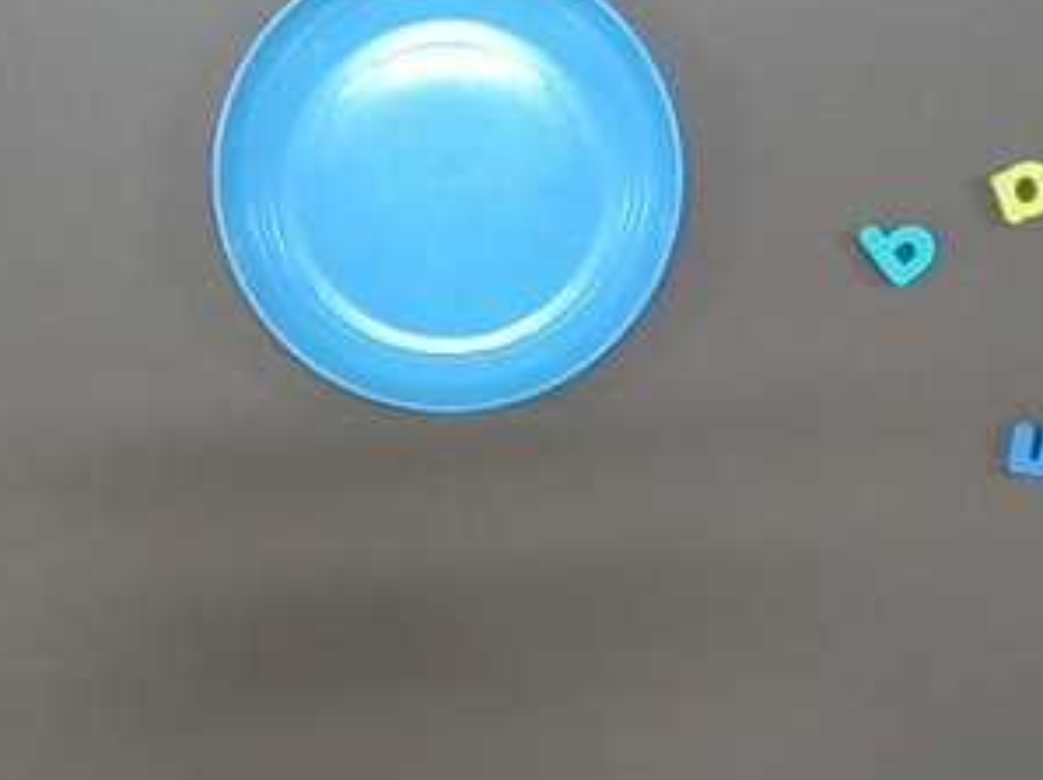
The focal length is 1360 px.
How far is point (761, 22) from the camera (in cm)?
58.5
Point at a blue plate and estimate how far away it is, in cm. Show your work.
Location: (446, 134)
Opposite edges: (215, 176), (680, 176)
Span in pixels = 680 - 215 = 465 px
Physical span ≈ 19.6 cm
Depth = focal length · physical span / span in pixels = 1360 · 19.6 / 465 = 57.3 cm
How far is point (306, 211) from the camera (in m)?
0.590
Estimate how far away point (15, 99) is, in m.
0.587
